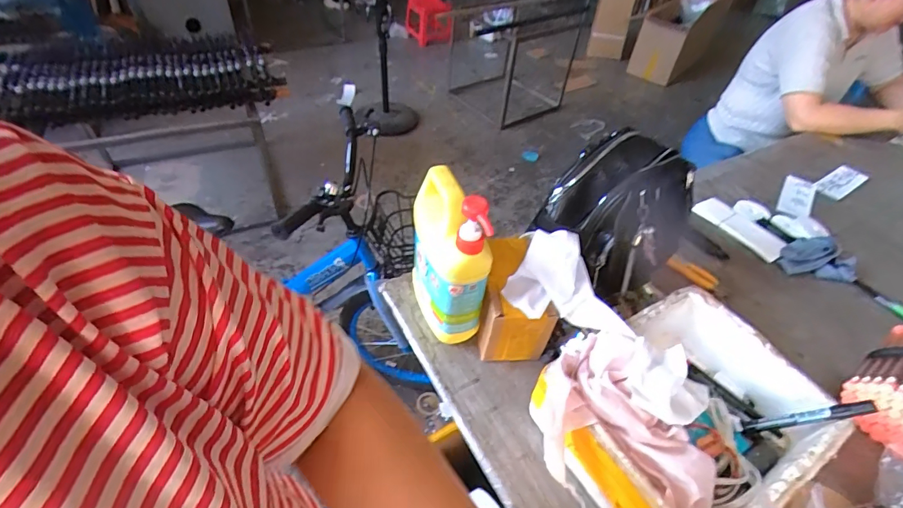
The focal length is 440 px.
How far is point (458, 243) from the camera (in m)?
0.54
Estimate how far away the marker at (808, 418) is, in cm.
50.9
